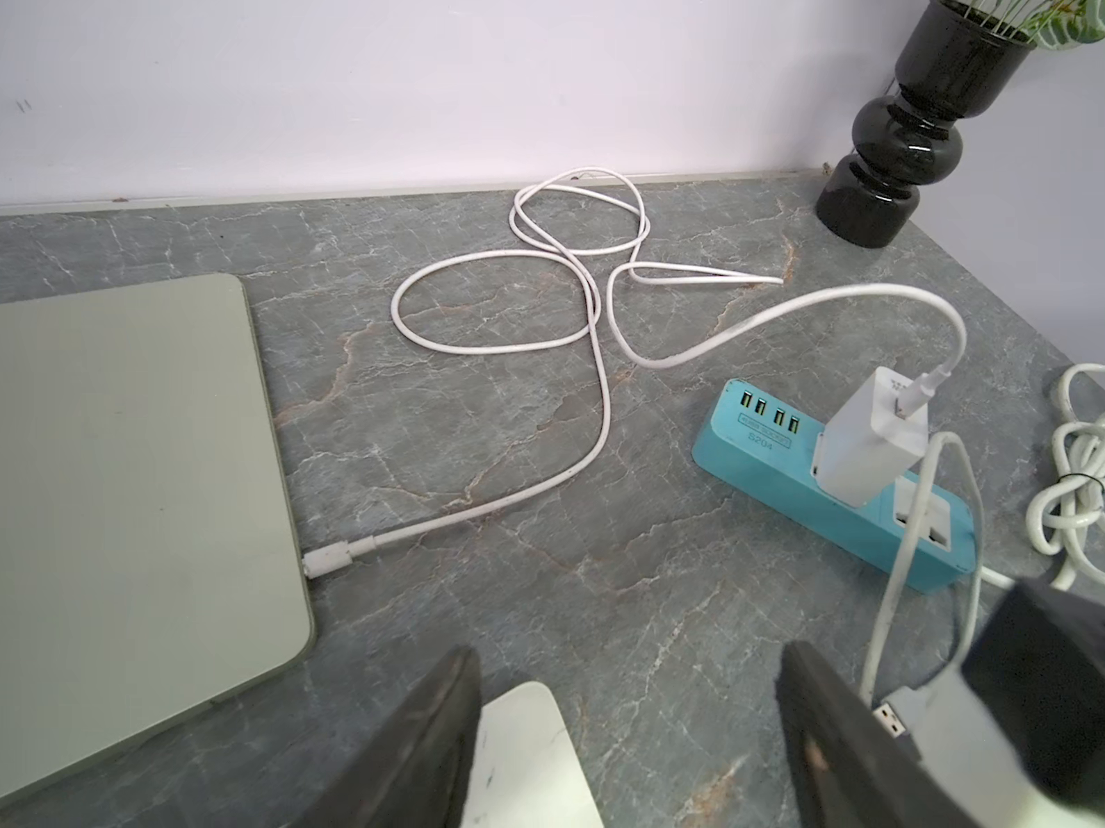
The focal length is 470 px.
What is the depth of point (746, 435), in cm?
26.7
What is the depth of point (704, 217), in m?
0.46
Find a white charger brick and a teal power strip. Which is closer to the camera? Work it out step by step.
White charger brick: pixel (865, 443), depth: about 23.4 cm
Teal power strip: pixel (765, 455), depth: about 26.2 cm
Comparison: 23.4 < 26.2
Answer: white charger brick
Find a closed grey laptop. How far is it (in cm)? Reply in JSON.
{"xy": [108, 499], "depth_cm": 19.3}
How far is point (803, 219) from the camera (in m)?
0.51
